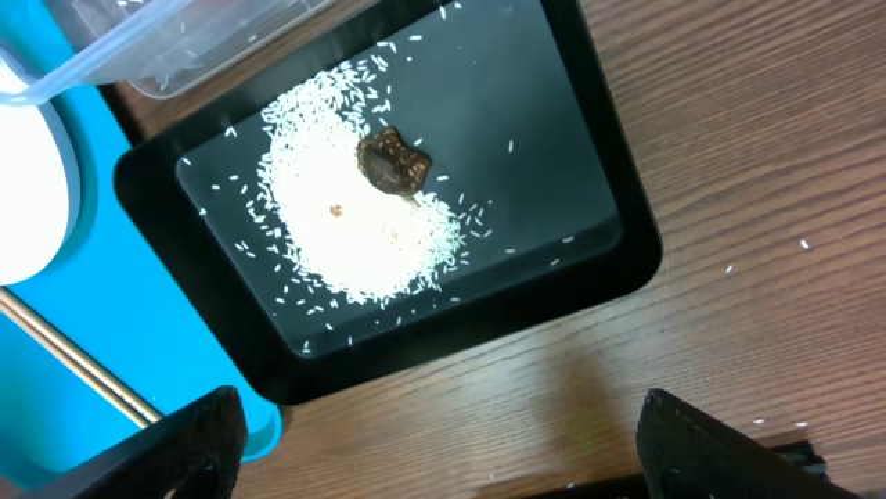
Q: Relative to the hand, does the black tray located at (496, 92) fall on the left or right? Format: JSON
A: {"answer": "right"}
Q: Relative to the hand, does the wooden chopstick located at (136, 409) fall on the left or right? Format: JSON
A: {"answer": "left"}
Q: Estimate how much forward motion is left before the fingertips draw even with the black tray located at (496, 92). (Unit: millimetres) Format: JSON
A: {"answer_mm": 192}
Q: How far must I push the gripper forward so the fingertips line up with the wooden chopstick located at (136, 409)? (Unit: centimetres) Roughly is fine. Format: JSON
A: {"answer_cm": 21}
